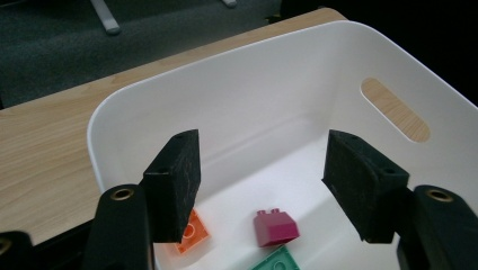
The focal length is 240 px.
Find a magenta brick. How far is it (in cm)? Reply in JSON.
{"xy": [276, 225], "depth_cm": 23.5}
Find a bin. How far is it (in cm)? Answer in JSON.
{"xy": [254, 101], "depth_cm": 25.8}
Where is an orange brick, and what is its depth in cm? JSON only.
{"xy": [193, 233], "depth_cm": 22.6}
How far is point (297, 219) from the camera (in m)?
0.269
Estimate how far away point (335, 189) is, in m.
0.095
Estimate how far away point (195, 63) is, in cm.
17.4
